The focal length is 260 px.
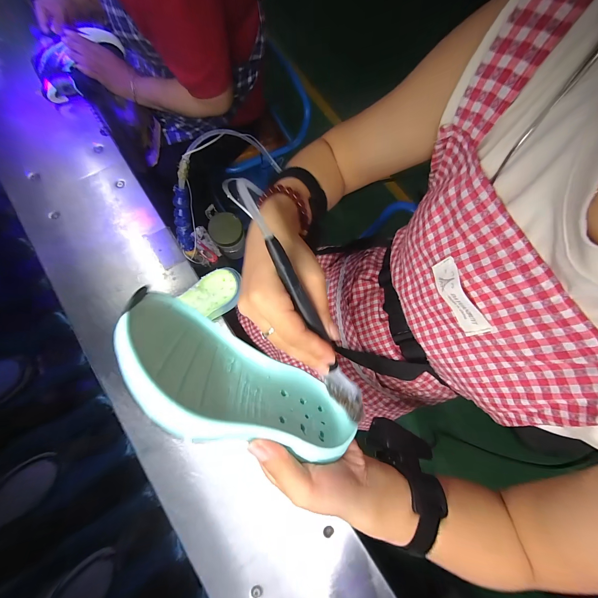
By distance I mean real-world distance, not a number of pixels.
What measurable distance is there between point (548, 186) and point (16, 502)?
79.1 cm

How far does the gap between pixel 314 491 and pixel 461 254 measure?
0.209 m

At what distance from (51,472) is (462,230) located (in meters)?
0.714

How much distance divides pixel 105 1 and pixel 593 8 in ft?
2.538

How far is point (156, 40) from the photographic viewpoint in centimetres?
45.3

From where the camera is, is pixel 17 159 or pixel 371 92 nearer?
pixel 17 159

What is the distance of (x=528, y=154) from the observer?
161 mm

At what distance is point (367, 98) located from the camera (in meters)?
1.601

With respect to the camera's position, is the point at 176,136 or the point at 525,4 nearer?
the point at 525,4

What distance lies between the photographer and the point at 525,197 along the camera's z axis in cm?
16.5

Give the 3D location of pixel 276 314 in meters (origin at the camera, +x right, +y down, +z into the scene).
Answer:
(-0.015, 0.010, 0.178)

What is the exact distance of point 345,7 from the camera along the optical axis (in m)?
0.957

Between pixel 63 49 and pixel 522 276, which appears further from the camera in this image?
pixel 63 49

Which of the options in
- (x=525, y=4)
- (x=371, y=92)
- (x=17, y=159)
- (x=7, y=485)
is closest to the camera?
(x=525, y=4)

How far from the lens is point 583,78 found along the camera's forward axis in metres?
0.138

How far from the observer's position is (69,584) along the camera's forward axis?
1.346 feet

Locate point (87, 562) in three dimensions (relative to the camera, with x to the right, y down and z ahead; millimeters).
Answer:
(-344, 430, 423)

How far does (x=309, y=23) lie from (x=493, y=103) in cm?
125.7

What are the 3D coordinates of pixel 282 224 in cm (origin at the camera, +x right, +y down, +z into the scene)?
(-1.3, -5.8, 20.5)

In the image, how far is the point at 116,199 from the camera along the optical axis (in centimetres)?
56.0

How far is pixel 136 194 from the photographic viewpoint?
565 millimetres

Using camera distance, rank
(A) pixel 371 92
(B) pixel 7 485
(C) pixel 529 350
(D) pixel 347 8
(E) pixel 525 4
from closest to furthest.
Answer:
(E) pixel 525 4, (C) pixel 529 350, (B) pixel 7 485, (D) pixel 347 8, (A) pixel 371 92

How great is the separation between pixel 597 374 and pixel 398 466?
0.175 meters
